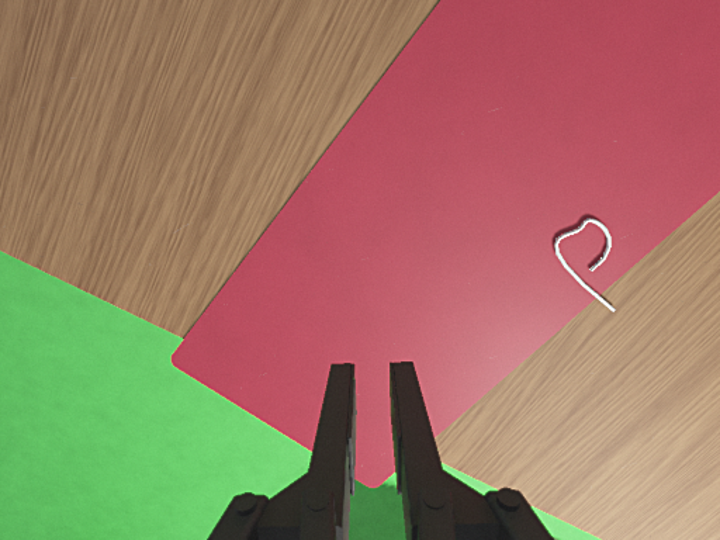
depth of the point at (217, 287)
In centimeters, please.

38 cm

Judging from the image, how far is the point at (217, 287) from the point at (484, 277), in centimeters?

24 cm

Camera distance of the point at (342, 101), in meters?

0.32 m

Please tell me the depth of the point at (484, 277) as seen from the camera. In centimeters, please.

37 cm

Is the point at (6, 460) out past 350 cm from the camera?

no

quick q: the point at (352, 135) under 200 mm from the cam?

no

